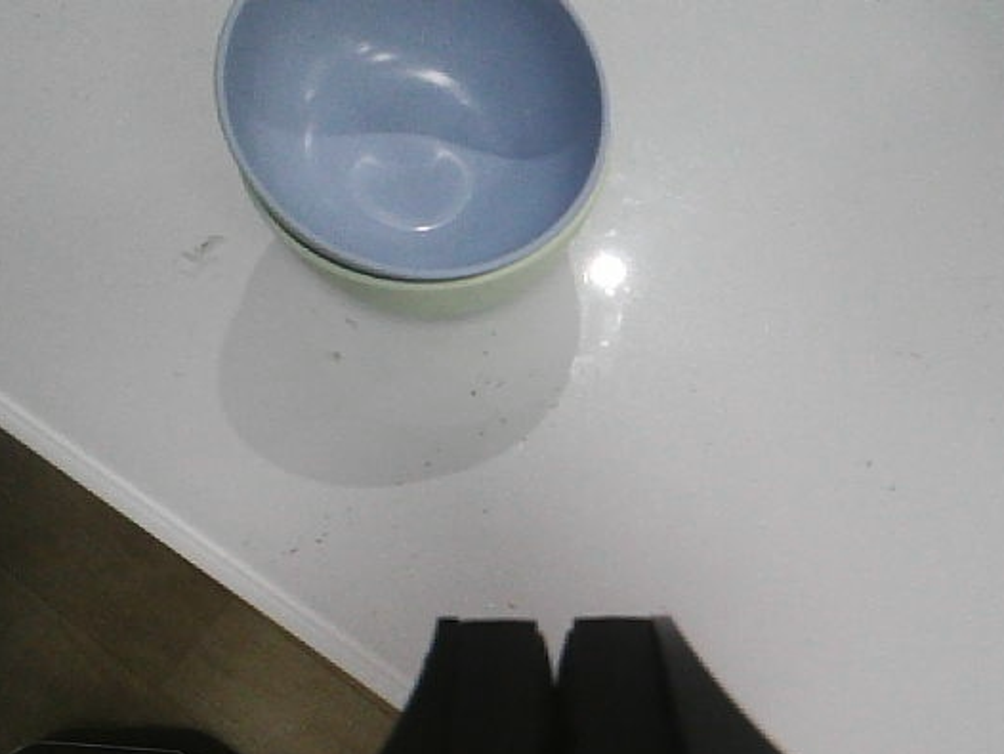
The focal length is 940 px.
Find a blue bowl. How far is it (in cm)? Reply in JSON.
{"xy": [418, 138], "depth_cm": 38.4}
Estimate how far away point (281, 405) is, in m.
0.360
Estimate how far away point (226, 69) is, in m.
0.312
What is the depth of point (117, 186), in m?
0.393
